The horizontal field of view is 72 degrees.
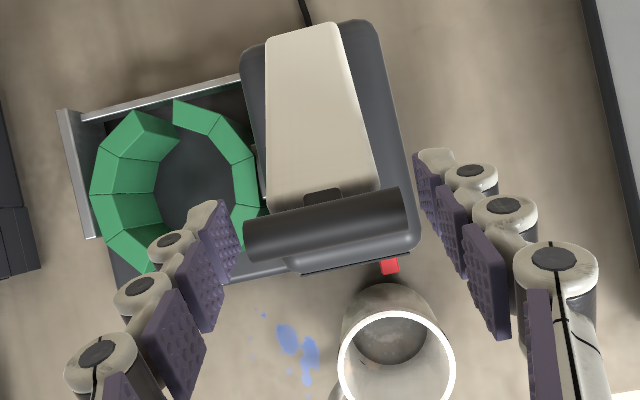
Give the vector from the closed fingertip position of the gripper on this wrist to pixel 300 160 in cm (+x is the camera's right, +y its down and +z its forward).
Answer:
(-0.9, -2.4, 2.9)

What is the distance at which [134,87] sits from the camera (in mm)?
411

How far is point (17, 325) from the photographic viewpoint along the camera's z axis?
430 mm

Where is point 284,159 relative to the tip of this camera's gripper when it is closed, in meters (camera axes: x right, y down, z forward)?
(-0.016, -0.025, 0.032)

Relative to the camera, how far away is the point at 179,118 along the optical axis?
1.016ft

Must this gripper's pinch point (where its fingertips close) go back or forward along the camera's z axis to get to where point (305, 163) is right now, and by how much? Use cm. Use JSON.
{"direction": "forward", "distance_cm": 2.7}

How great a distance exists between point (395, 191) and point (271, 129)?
0.07 meters

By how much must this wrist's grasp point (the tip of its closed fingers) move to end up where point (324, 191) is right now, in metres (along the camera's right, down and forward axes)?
(0.001, -0.011, 0.016)

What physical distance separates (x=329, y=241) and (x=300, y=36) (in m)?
0.15

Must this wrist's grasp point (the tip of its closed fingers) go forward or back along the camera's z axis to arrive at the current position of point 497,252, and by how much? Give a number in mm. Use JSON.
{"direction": "back", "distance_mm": 55}

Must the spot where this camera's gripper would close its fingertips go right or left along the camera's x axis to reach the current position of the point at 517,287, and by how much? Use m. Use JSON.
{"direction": "right", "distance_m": 0.039}

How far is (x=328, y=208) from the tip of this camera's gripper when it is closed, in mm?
6

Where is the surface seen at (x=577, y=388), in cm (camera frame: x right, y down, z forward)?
(3.6, 2.7, 6.2)

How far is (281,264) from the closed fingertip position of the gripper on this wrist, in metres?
0.23

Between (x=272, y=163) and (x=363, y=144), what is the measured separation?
3.8cm

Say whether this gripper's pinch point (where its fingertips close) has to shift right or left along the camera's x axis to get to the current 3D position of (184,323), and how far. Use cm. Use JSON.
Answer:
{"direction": "left", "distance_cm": 3.6}

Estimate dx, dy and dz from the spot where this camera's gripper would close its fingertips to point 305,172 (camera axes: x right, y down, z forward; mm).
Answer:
(-7, -19, 24)

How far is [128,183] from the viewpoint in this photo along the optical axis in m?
0.34

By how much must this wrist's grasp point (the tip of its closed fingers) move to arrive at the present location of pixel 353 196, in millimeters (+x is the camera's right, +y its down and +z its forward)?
(10, -9, 1)

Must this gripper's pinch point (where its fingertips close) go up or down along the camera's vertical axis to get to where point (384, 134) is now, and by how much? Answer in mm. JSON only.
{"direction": "up", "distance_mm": 48}
